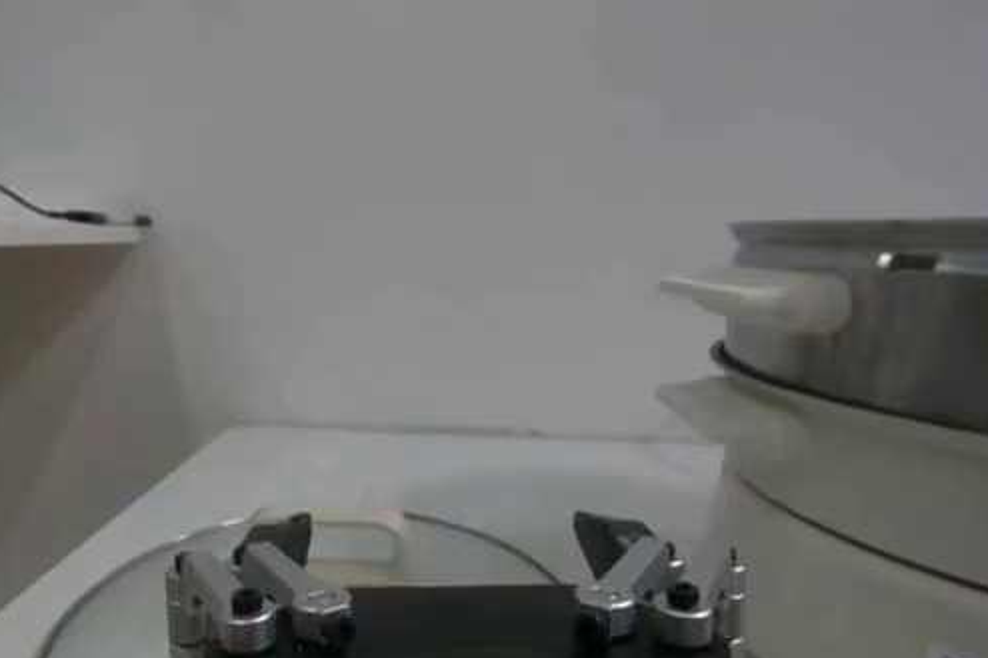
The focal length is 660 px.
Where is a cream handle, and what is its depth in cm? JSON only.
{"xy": [793, 301], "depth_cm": 25.7}
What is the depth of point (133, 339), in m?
0.710
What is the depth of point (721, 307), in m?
0.283
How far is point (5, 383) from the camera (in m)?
0.727
